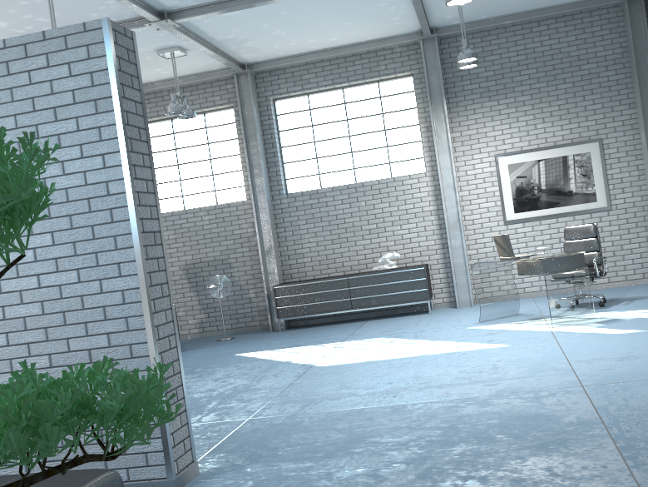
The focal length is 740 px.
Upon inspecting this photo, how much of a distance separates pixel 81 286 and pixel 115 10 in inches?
200

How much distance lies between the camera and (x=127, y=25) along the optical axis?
8.50 metres

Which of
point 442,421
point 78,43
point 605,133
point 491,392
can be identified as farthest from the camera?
point 605,133

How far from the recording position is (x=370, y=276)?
10484mm

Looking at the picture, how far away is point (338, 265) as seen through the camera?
11118 mm

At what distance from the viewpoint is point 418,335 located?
838cm

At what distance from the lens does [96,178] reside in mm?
3929

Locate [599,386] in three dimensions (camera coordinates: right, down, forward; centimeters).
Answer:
(181, 94, 477)

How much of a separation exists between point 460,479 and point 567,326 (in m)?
4.40

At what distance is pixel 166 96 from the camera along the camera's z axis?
11.6 meters

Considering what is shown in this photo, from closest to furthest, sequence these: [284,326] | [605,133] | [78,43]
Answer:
1. [78,43]
2. [605,133]
3. [284,326]

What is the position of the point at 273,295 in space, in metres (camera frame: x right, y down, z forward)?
(-0.76, 0.79, 11.13)

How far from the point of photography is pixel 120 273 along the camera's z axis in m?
3.92

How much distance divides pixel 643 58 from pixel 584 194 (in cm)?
198

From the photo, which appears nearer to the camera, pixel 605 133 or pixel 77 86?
pixel 77 86

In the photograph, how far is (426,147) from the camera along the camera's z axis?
35.4 feet

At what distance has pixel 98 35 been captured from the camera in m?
3.90

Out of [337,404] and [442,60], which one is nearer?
[337,404]

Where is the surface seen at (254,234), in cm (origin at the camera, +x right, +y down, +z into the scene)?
(-106, -14, 1140)

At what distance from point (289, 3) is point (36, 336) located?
575cm

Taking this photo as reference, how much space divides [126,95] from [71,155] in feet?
1.40

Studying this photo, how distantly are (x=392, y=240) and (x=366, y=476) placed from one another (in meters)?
7.40
